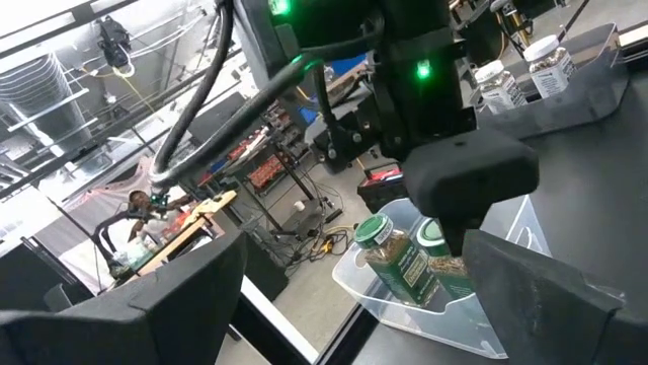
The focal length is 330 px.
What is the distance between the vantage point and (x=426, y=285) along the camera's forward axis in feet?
1.181

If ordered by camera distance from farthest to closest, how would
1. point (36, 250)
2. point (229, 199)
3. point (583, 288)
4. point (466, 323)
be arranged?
point (36, 250), point (229, 199), point (466, 323), point (583, 288)

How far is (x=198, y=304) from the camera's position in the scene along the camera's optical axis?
0.074 m

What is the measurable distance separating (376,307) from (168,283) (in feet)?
1.052

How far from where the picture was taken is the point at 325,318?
6.601 ft

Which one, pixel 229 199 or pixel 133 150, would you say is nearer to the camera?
pixel 229 199

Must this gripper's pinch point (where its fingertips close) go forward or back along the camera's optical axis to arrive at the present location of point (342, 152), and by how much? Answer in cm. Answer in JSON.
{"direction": "forward", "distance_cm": 10.9}

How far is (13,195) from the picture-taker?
11.020ft

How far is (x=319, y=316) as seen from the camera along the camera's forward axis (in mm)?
2072

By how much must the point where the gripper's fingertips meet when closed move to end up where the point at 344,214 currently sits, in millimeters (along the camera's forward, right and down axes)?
(3113, 165, 264)

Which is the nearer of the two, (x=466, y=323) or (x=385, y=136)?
(x=385, y=136)

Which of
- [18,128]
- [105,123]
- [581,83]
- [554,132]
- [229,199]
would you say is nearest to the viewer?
[581,83]

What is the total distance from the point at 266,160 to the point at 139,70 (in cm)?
223.4

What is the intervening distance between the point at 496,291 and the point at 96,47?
15.682ft

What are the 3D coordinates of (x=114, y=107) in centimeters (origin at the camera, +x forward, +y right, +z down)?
(416.6, -271.8, -99.2)

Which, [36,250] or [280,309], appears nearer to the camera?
[280,309]

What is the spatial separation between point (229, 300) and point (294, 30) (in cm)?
13.7

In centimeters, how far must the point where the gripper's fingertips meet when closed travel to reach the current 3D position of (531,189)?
10.5

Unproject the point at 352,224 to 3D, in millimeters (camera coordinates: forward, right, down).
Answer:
(2911, 230, 346)

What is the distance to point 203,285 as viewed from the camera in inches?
2.99

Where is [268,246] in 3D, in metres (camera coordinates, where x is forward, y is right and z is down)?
(3.078, -0.545, 0.575)

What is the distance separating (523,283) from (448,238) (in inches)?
5.92

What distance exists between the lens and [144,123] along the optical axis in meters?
4.317

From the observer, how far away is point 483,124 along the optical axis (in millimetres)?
551

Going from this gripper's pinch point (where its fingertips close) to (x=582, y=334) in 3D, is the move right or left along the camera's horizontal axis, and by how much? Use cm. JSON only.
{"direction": "right", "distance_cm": 4.0}

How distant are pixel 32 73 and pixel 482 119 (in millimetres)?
3938

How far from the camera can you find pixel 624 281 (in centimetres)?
25.7
